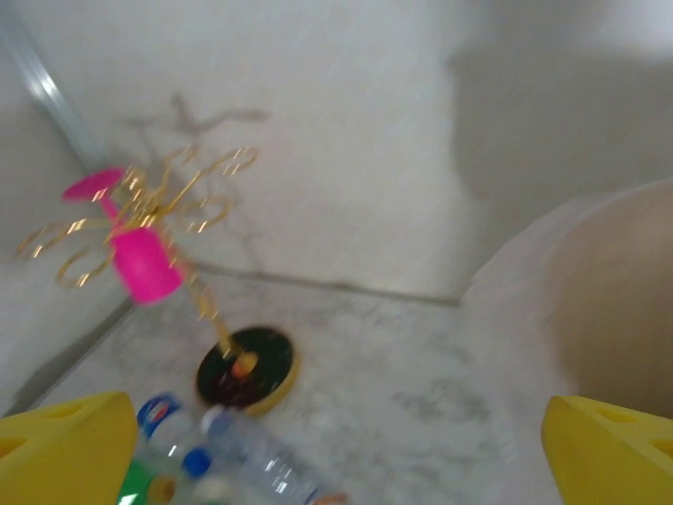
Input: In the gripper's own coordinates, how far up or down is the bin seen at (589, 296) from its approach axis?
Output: Down by 6.3 cm.
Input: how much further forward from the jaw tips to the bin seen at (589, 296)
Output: Around 16.4 cm.
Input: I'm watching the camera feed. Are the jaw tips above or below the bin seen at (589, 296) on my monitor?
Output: Below.
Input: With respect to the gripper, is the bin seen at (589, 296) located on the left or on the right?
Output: Right.
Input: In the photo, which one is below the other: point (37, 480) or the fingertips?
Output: Point (37, 480).
